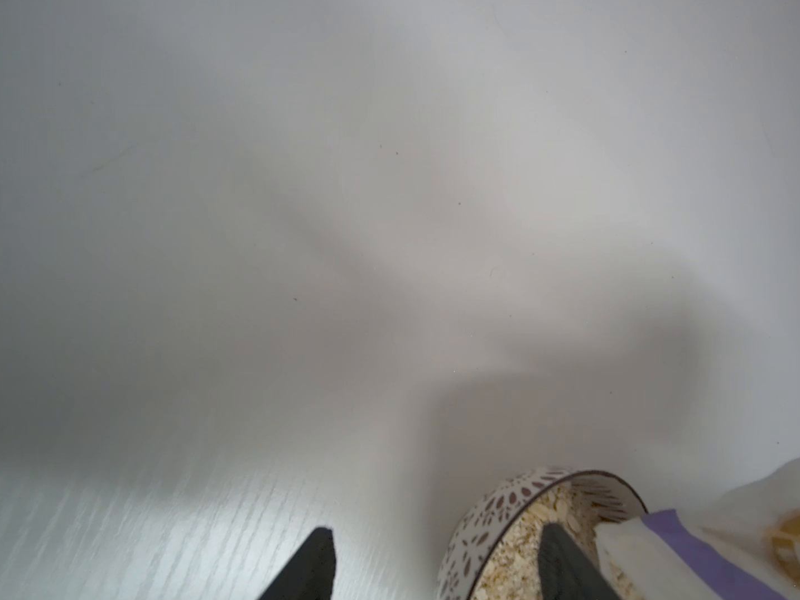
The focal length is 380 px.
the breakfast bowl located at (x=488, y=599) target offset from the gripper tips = 1.9 centimeters to the right, then 7.7 centimeters down, then 2.7 centimeters forward
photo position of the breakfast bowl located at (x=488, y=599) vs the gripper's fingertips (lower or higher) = lower
